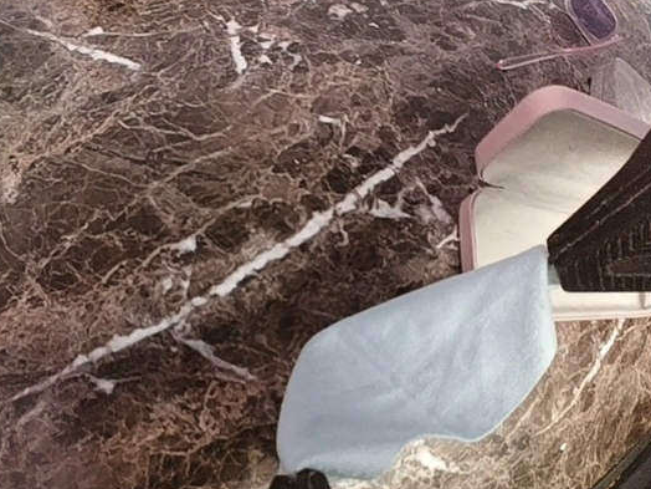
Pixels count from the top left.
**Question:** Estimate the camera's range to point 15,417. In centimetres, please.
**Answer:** 14.2 cm

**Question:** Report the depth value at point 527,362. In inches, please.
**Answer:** 4.2 in

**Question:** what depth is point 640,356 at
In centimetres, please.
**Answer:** 23.2 cm

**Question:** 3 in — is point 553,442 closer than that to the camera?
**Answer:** no

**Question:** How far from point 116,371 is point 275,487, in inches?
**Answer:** 4.4 in

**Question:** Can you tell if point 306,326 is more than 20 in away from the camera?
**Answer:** no

